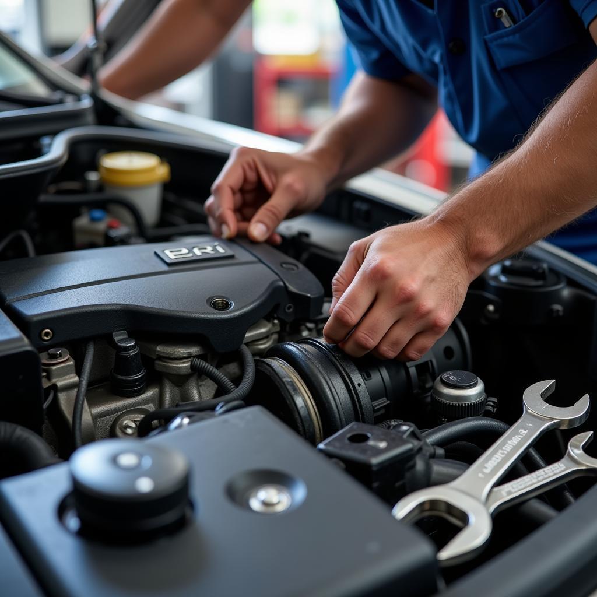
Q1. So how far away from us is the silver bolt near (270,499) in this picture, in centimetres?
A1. The silver bolt near (270,499) sits about 62.0 centimetres away.

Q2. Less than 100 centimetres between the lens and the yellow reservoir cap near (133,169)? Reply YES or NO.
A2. NO

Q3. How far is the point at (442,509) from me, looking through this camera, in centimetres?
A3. Maybe 69.0 centimetres.

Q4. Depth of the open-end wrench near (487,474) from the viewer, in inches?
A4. Around 28.3 inches.

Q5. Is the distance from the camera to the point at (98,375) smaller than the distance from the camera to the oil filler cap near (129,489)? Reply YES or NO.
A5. NO

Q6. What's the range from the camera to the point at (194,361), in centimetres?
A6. 83.7 centimetres or so.

